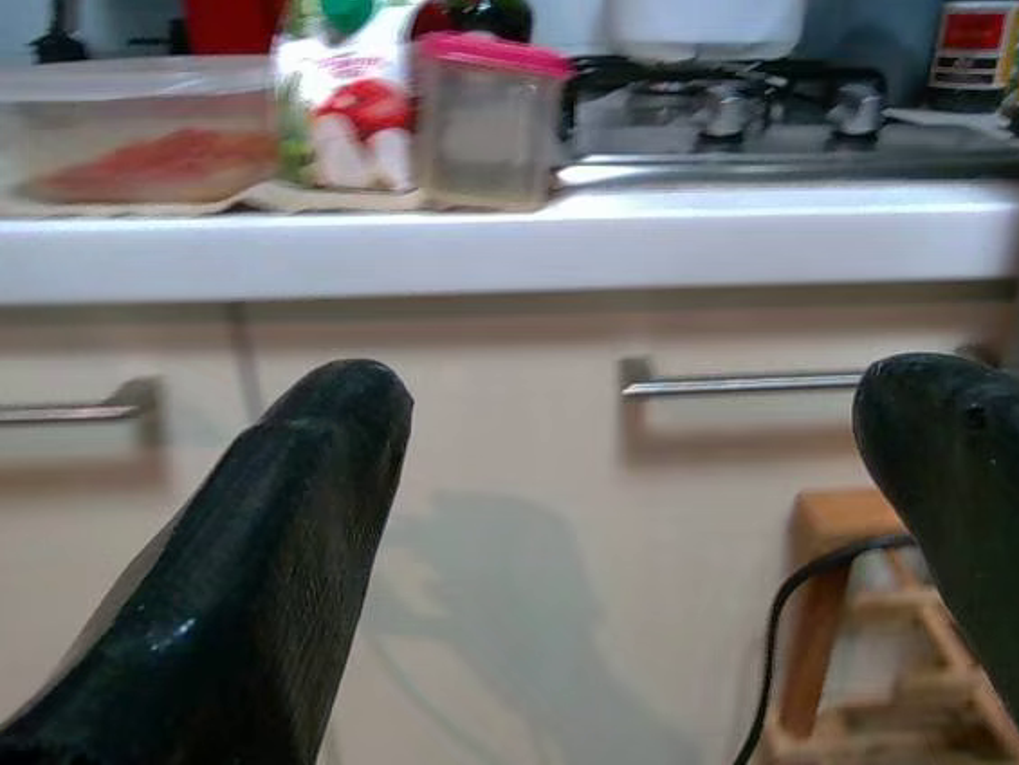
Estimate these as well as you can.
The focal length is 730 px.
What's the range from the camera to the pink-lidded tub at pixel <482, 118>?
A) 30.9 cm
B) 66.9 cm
A) 30.9 cm
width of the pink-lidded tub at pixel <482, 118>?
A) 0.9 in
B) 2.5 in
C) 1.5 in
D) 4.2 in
B) 2.5 in
